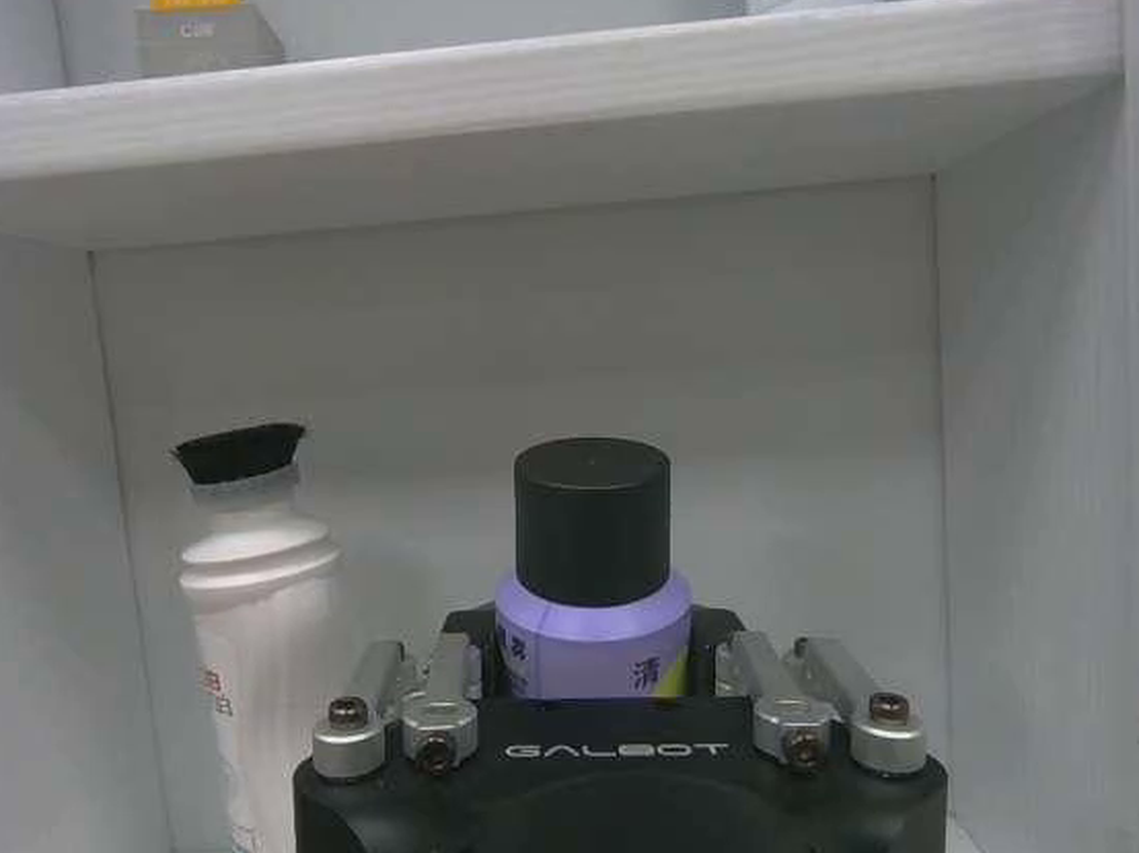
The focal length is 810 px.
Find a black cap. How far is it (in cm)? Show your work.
Location: (241, 453)
Opposite edges: (184, 465), (297, 443)
Apparent span = √((297 - 184)² + (465 - 443)²) = 115 px
Actual span ≈ 2.7 cm
Distance = focal length × actual span / apparent span = 810 × 2.7 / 115 = 19.0 cm
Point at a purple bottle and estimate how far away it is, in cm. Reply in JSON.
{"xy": [593, 607], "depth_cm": 17.5}
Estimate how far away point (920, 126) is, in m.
0.187
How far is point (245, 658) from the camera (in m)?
0.193
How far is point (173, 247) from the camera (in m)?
0.261
